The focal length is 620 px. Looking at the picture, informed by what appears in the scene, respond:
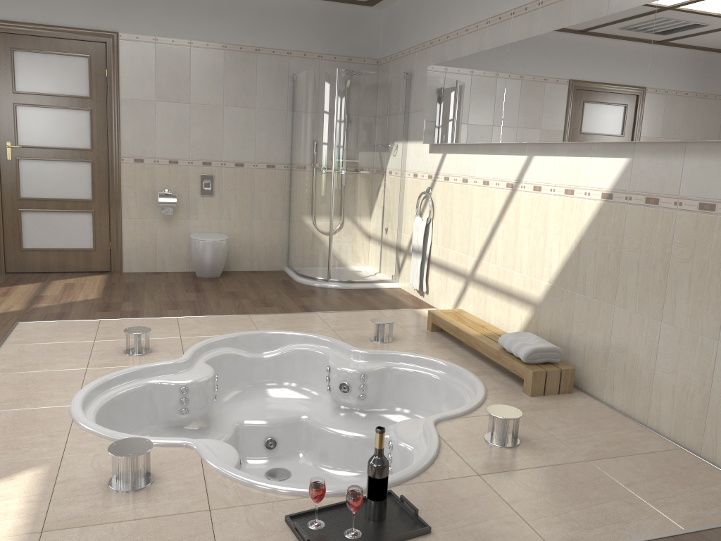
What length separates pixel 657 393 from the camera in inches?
112

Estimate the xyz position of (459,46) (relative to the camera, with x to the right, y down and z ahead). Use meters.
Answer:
(0.73, -1.66, 4.62)

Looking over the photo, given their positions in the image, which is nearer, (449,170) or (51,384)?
(51,384)

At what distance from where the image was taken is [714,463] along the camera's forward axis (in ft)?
8.40

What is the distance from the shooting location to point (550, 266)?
3.60 metres

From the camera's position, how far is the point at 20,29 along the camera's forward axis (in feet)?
17.1

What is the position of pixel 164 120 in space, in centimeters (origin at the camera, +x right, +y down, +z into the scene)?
(-179, -137, 570)

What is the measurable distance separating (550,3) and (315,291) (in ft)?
9.62

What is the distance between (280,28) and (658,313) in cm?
445

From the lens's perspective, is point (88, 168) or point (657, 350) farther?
point (88, 168)

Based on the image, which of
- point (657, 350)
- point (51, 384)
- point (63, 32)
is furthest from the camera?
point (63, 32)

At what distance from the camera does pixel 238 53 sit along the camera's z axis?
580 cm

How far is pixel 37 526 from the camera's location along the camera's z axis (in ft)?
6.31

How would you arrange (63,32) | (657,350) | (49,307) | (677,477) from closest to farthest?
(677,477) < (657,350) < (49,307) < (63,32)

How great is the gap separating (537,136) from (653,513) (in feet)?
6.99

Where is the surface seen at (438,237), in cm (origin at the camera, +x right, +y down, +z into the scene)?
(62, -27, 499)

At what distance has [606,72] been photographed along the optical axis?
3.02m

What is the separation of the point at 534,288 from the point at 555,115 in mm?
1017

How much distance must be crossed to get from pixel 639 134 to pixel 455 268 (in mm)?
2054

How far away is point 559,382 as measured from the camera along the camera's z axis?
3.25m

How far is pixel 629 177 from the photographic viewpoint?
118 inches

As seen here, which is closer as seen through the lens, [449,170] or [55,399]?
[55,399]

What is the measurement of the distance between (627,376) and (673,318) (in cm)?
42
